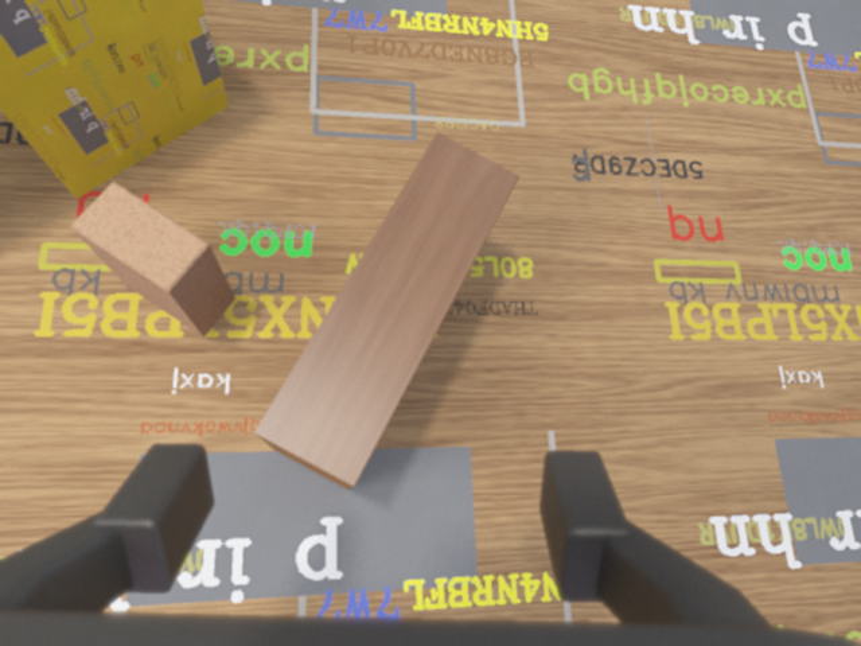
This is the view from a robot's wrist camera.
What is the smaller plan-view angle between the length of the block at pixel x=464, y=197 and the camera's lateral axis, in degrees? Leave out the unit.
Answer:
63
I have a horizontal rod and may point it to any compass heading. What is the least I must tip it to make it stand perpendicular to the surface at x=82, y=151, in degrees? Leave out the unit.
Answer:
0
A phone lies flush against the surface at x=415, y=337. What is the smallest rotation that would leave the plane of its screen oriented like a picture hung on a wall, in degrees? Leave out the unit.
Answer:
90
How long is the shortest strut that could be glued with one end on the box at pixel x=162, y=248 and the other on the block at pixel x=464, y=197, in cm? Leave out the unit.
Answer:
4.9
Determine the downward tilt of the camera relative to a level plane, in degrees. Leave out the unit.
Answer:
71
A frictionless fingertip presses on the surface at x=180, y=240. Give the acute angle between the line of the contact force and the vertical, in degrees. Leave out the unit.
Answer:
0
